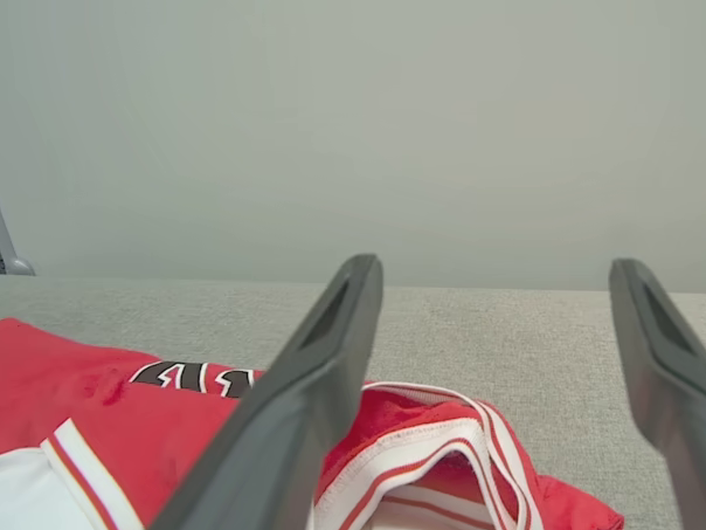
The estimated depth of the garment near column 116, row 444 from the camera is 0.325 metres.
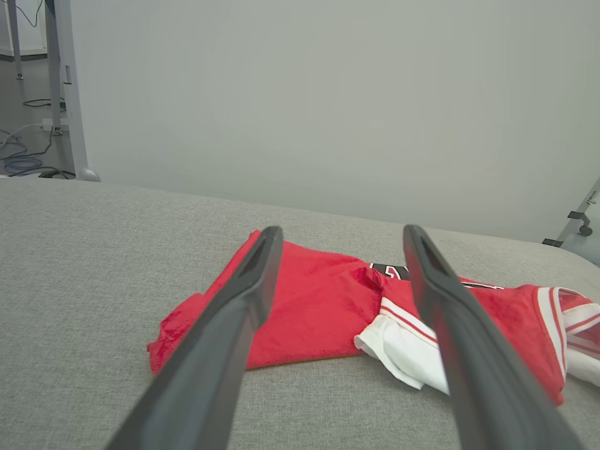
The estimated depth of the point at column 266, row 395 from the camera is 0.223 metres.
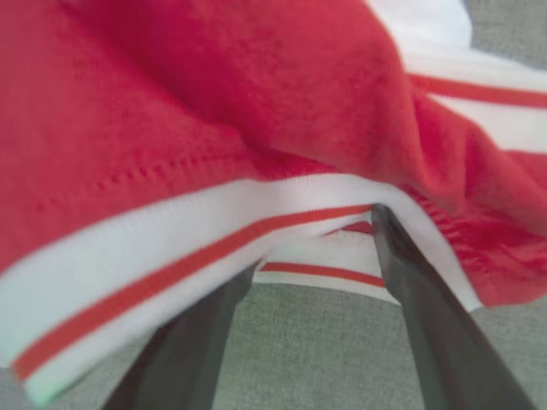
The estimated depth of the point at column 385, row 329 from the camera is 0.078 metres.
